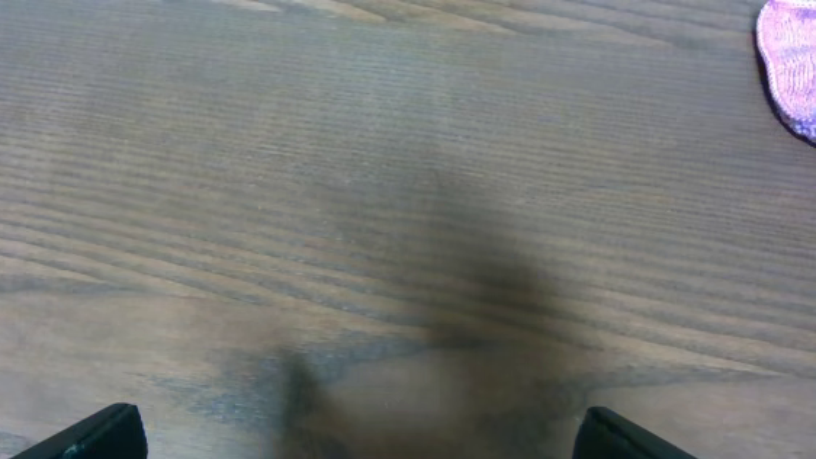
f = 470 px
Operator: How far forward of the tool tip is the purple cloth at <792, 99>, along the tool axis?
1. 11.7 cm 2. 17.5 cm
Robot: 2
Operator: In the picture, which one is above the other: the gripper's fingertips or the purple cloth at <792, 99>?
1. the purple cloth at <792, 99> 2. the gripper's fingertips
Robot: 1
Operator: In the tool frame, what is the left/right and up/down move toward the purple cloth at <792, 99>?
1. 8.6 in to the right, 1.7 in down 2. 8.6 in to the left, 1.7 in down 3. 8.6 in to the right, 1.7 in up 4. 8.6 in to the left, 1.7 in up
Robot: 3
